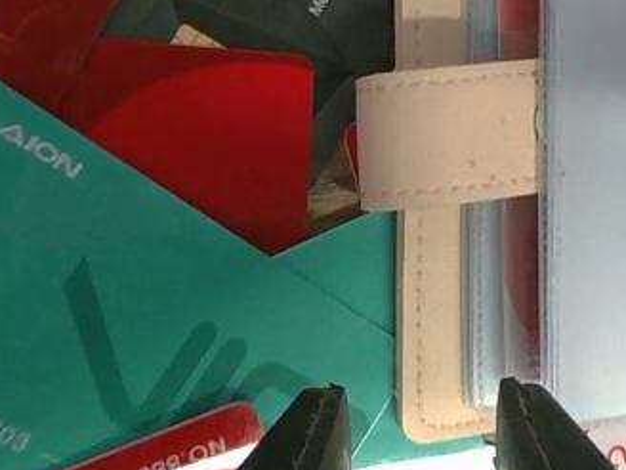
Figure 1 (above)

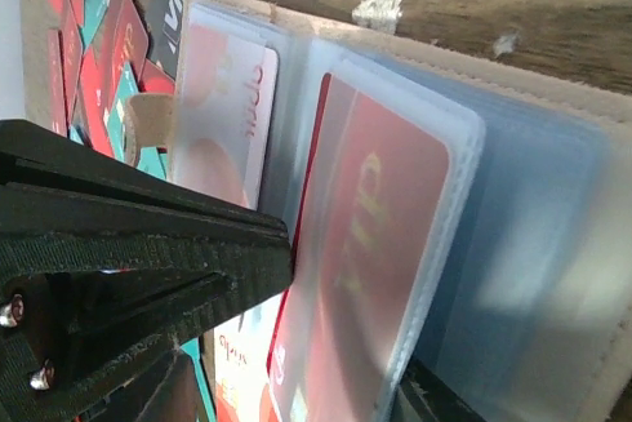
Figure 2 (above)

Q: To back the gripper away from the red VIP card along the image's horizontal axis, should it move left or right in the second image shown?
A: right
